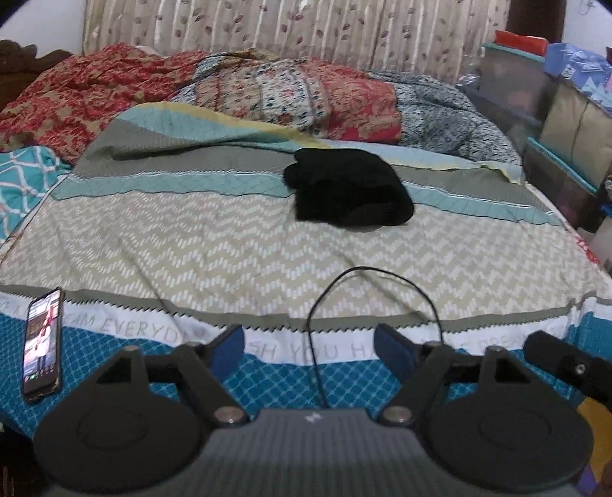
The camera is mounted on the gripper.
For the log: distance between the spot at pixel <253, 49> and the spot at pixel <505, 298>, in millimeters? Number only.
1054

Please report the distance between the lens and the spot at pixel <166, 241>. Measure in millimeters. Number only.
372

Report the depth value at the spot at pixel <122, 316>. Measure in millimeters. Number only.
271

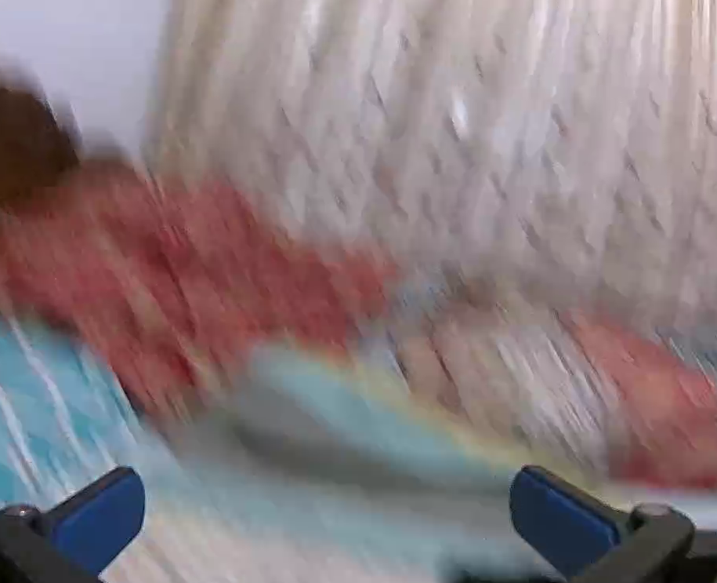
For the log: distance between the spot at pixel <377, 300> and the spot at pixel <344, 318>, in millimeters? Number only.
73

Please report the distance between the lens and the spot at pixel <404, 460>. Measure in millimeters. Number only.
785

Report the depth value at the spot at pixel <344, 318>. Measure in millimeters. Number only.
1074

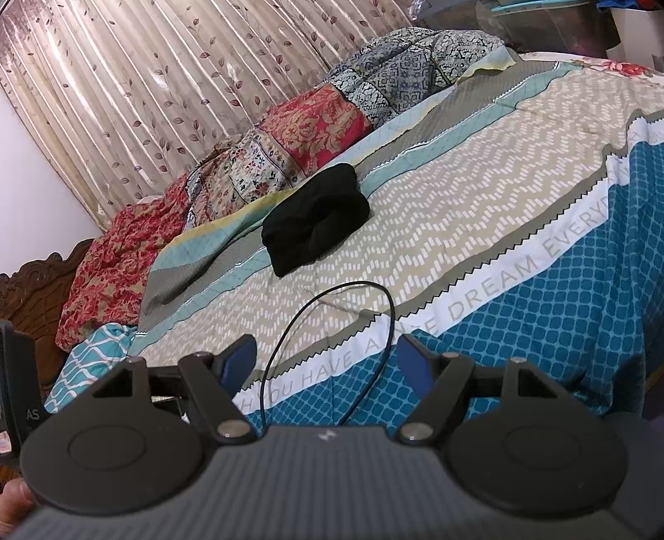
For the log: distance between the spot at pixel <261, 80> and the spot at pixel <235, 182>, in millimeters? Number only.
729

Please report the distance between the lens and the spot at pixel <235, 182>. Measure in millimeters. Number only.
815

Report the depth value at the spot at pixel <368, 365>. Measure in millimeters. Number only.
272

